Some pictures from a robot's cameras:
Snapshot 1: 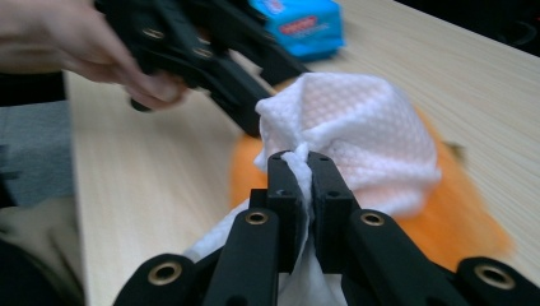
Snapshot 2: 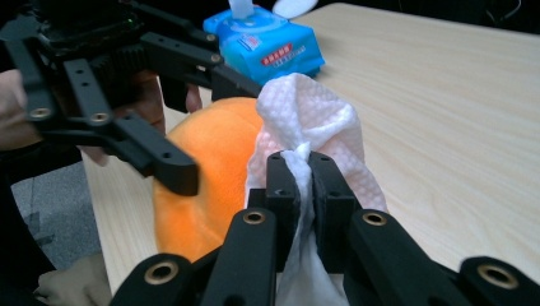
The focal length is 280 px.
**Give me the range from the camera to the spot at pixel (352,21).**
542 millimetres

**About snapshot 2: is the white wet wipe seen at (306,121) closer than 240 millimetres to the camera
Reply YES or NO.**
YES

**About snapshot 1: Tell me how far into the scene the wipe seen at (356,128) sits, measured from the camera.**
114 millimetres

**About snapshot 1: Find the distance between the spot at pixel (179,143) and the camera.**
263 millimetres

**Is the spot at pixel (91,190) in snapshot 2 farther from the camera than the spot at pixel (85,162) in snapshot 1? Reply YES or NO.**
YES

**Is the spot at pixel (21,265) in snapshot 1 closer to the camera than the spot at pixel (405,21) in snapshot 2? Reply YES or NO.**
YES

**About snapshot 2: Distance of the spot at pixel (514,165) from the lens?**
239 millimetres

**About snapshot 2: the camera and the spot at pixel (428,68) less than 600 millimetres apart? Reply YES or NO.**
YES

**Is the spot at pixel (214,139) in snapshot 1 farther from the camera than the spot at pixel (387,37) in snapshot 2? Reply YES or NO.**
NO

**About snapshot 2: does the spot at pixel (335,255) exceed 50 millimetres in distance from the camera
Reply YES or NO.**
YES

